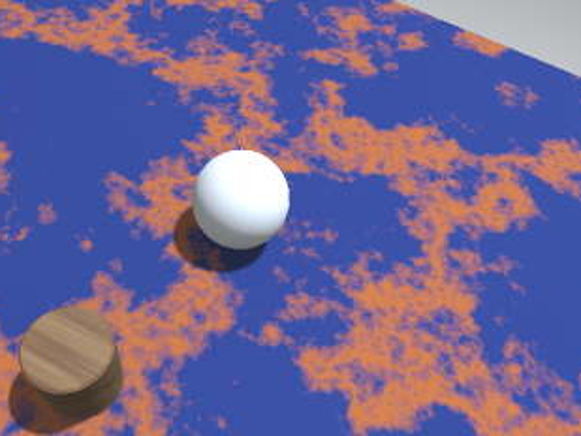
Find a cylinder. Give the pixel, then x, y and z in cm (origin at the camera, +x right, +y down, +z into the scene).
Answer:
[72, 361], at (-5.3, 3.5, 10.4)

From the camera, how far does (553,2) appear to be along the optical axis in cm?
208.6

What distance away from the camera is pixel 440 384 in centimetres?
14.9

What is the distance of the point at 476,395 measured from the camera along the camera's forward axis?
0.149 meters

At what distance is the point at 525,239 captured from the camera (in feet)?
0.637

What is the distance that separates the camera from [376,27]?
0.873 feet

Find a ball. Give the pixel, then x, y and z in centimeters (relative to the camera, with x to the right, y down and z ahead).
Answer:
(239, 200), at (-1.6, -0.4, 14.2)

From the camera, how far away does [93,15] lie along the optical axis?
9.10 inches

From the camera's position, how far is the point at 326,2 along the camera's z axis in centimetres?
27.2

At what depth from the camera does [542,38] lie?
6.281ft
